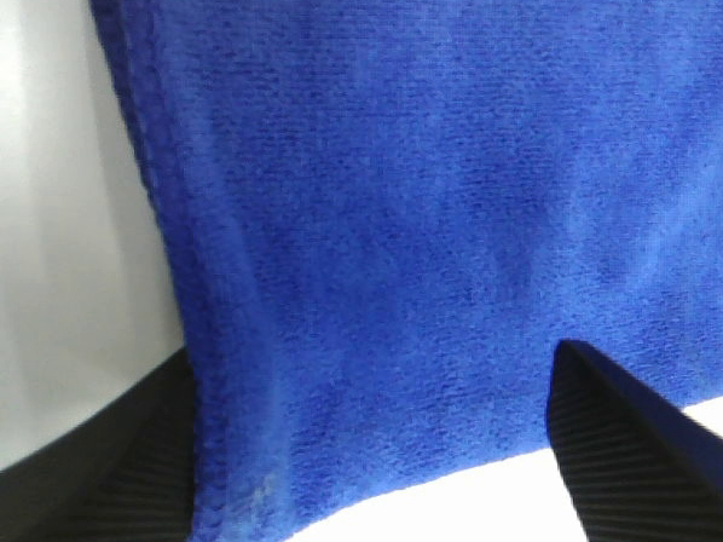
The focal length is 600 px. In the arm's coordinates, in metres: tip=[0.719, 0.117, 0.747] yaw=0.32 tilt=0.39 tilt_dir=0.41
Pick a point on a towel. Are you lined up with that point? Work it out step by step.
Towel: at (420, 174)
Going straight down, the gripper lands at: (365, 359)
Offset right in the image ~ 0.015 m
Offset up in the image ~ 0.038 m
Image right, in the arm's axes = (cos(yaw), sin(yaw)) = (cos(0.32), sin(0.32)) = (0.949, 0.315)
Image up, in the arm's axes = (-sin(yaw), cos(yaw)) = (-0.315, 0.949)
Move = offset right * image right + offset up * image up = 0.015 * (0.949, 0.315) + 0.038 * (-0.315, 0.949) = (0.002, 0.041) m
Target = tip + move = (0.719, 0.117) + (0.002, 0.041) = (0.721, 0.158) m
Distance to move = sqrt(0.002**2 + 0.041**2) = 0.041 m
Lined up (within 0.02 m)? 0.041 >= 0.02, so no
